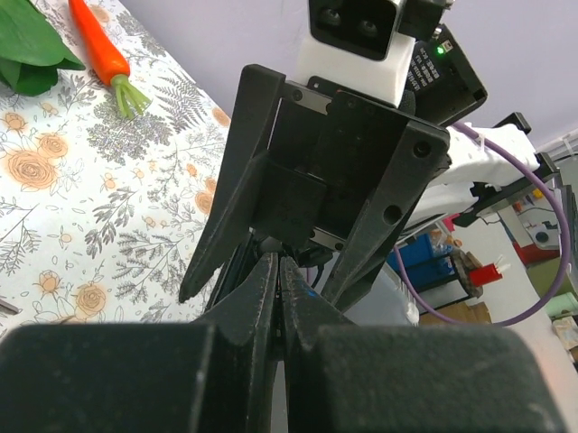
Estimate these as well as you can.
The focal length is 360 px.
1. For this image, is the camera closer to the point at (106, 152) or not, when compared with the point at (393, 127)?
Nope.
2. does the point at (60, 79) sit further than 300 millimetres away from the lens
Yep.
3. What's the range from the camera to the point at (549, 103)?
606 millimetres.
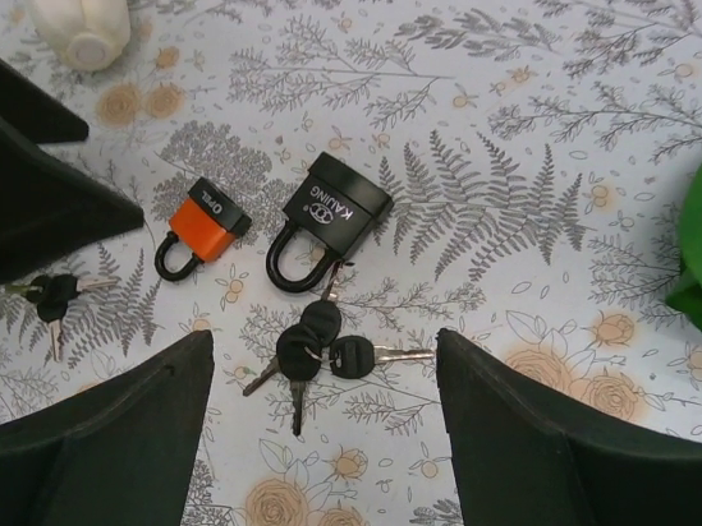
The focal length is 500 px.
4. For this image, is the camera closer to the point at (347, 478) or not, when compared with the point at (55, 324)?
Yep.
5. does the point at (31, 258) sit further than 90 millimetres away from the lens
Yep.
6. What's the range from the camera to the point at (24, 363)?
356 millimetres.
